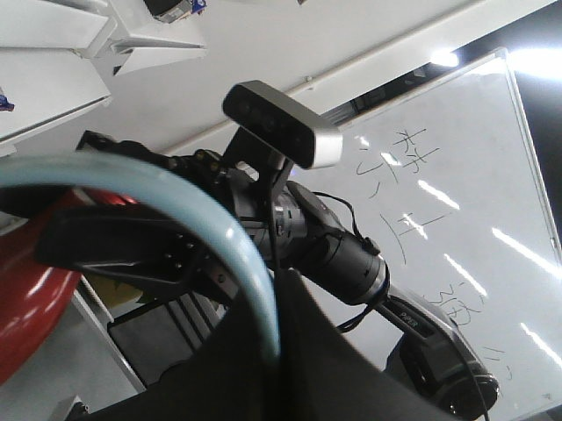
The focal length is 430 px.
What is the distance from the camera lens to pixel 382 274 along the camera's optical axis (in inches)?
15.80

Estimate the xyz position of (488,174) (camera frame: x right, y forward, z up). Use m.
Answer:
(0.555, 1.108, 0.042)

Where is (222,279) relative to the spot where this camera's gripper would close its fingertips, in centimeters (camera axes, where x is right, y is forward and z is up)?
(-2.5, 11.3, -1.7)

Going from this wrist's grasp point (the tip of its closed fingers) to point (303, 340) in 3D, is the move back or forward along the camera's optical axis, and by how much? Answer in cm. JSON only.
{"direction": "back", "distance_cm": 3.9}

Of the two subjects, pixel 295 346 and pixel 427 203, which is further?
pixel 427 203

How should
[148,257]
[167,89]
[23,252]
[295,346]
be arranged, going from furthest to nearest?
1. [167,89]
2. [148,257]
3. [23,252]
4. [295,346]

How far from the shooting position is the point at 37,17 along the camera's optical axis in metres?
0.250

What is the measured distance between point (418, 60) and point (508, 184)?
45.1cm

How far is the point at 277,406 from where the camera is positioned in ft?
0.288

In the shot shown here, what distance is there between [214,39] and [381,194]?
0.635 meters

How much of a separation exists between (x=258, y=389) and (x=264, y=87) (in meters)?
0.222

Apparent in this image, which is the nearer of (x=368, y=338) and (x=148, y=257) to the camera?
(x=148, y=257)

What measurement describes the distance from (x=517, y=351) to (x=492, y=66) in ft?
2.672

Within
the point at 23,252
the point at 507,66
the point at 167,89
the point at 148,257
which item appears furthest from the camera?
the point at 167,89

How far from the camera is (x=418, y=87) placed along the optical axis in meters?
1.049

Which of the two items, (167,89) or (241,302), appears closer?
(241,302)

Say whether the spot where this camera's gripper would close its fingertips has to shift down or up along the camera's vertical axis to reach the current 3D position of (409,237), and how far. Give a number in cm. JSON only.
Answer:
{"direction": "down", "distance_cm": 9.0}

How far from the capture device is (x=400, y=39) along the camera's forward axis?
1.286 metres

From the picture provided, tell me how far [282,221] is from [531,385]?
137.2cm

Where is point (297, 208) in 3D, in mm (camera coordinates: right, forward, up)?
(22, 338, -13)

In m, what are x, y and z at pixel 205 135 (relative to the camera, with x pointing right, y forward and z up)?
(-0.193, 1.319, 0.171)

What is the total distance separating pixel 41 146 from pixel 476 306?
4.335ft

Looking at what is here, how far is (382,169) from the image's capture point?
109.3 centimetres

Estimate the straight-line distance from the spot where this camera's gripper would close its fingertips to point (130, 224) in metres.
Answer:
0.115

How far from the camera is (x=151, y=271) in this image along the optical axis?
23.2cm

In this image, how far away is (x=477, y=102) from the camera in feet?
3.446

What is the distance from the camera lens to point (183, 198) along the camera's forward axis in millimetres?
84
